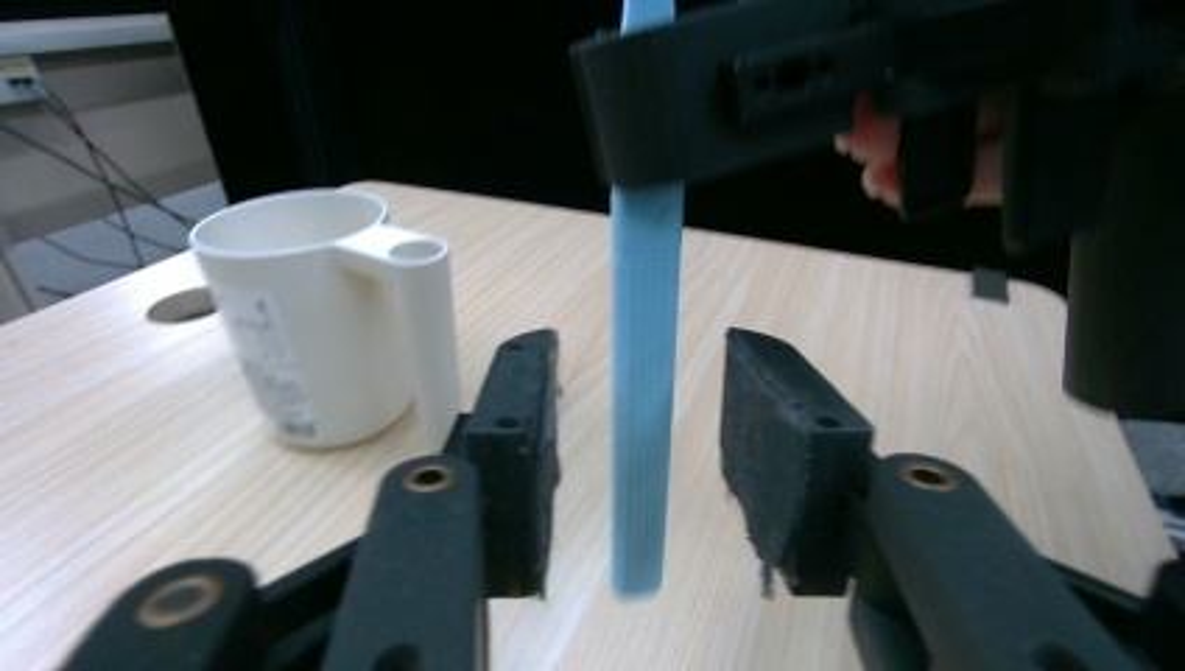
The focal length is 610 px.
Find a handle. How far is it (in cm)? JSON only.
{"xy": [389, 253], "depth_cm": 21.4}
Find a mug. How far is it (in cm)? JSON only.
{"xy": [331, 286], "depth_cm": 22.6}
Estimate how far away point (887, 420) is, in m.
0.288
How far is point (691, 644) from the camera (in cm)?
19.3
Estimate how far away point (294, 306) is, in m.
0.225
